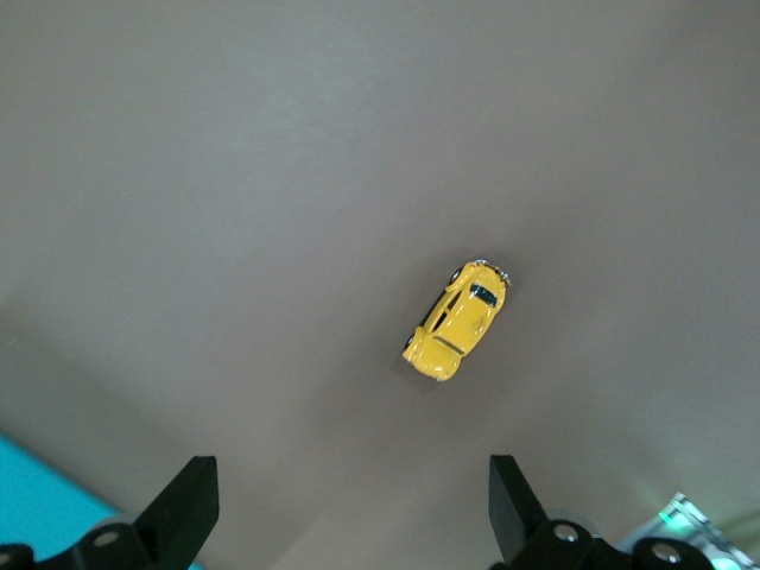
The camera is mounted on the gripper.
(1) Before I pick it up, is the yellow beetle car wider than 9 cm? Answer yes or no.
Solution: no
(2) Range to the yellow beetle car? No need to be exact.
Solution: 37 cm or so.
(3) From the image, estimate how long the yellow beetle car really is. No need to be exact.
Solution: My estimate is 11 cm.
